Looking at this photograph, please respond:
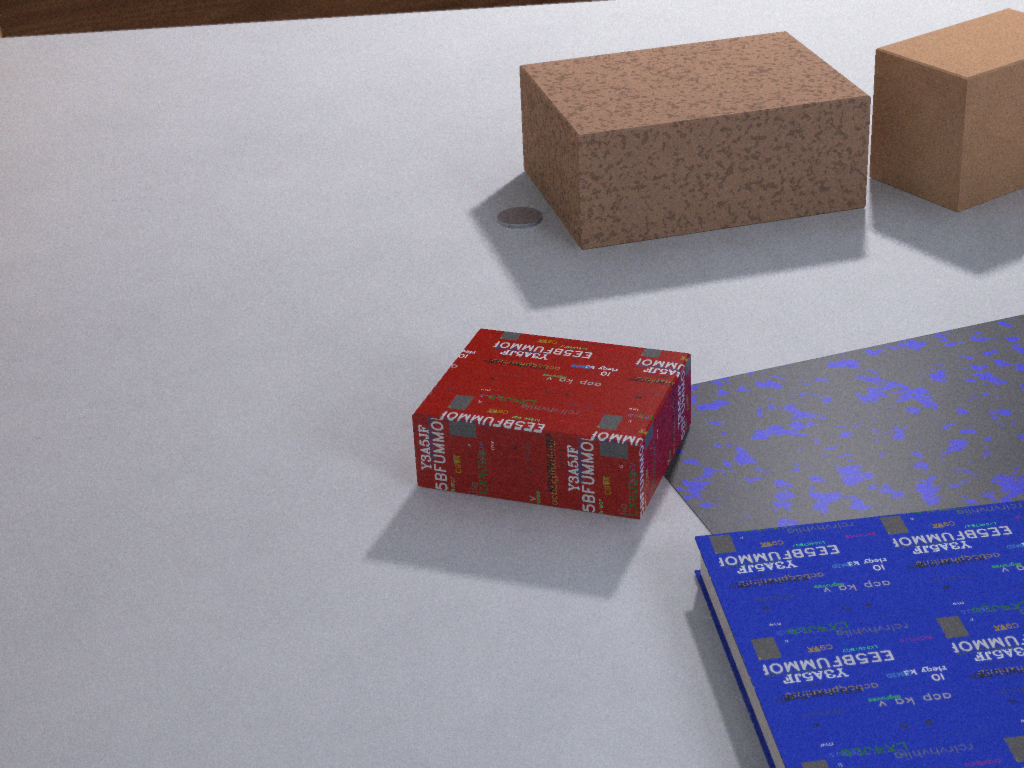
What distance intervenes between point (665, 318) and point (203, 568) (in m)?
0.240

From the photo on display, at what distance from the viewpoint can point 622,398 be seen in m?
0.654

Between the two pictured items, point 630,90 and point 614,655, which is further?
point 630,90

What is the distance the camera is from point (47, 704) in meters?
0.567

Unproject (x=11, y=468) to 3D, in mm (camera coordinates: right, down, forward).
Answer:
(-185, 31, 692)

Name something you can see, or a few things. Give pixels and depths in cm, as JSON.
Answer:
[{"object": "coin", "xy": [520, 217], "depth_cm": 86.9}]

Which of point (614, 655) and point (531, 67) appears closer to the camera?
point (614, 655)

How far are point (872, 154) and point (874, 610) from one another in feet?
1.230

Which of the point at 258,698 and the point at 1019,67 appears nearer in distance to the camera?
the point at 258,698

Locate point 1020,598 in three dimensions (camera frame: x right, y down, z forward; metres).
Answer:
(0.154, 0.065, 0.568)

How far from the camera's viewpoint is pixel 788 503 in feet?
2.121

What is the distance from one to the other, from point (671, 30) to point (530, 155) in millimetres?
240

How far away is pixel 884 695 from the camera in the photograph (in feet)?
1.738

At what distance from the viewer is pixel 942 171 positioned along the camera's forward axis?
856mm

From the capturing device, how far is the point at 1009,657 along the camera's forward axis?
54.2cm

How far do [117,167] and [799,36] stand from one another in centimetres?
40.1

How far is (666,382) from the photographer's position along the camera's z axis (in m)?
0.663

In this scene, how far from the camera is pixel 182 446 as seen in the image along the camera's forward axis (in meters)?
0.701
